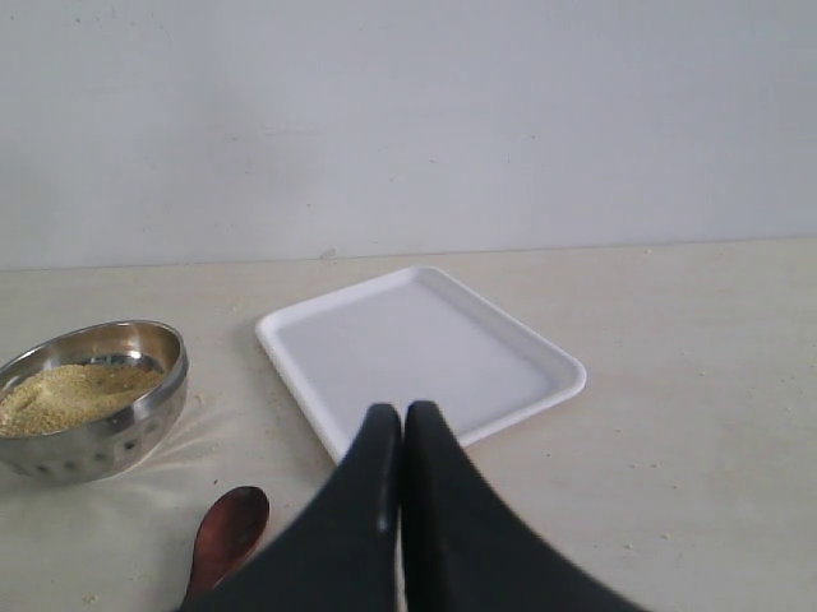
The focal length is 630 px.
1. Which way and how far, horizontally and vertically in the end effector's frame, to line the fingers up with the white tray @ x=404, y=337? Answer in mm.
Move the gripper 4 mm right and 169 mm down.
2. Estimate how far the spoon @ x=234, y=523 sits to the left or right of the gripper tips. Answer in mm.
For the spoon @ x=234, y=523: 99 mm left.
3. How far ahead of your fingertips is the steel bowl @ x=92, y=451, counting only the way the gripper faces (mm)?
The steel bowl @ x=92, y=451 is 238 mm ahead.
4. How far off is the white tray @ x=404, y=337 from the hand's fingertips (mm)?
approx 432 mm
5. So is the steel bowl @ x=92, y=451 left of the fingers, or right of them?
It's left for the steel bowl @ x=92, y=451.
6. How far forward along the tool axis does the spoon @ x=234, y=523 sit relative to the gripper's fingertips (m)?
Approx. 0.203 m.
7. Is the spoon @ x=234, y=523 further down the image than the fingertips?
Yes.
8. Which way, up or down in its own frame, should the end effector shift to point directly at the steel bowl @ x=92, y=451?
In gripper coordinates, the vertical direction toward the steel bowl @ x=92, y=451 is down.
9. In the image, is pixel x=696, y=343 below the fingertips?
No.
